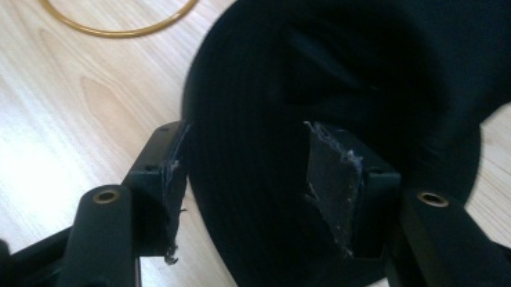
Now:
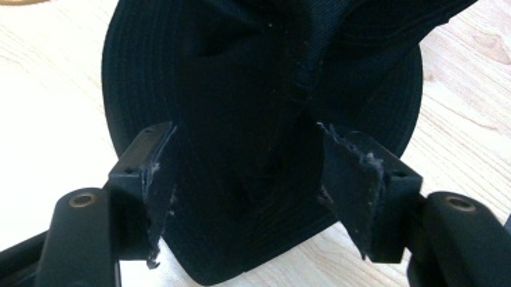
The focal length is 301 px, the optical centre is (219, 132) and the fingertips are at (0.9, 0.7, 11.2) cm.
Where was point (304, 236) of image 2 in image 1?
[364, 284]
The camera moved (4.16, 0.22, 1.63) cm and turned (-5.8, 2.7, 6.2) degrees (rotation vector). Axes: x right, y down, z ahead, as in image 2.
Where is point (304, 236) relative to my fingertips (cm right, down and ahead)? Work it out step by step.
Match in image 1: (364, 284)
Lens distortion: small
Without the rotation = (364, 284) rotated by (5.8, -2.7, -6.2) degrees = (354, 230)
Shift in x = 354 - 304 = 50 px
Pixels from centre = 354 - 219 = 135 px
Depth = (focal length * move right - pixels from centre * move ahead) / shift = (301 * 4.16 - 135 * 1.63) / 50 = (1252.16 - 220.05) / 50 = 1032.11 / 50 = 20.6 cm
Right of the camera = (x - centre x) * depth / focal length = (304 - 219) * 20.6 / 301 = 5.8 cm
Down from the camera = (y - centre y) * depth / focal length = (236 - 132) * 20.6 / 301 = 7.1 cm
Offset = (right, down, depth) - fingertips = (5.8, 7.1, 20.6) - (0.9, 0.7, 11.2) = (4.9, 6.4, 9.4) cm
If I closed now, would that point be between the fingertips? no
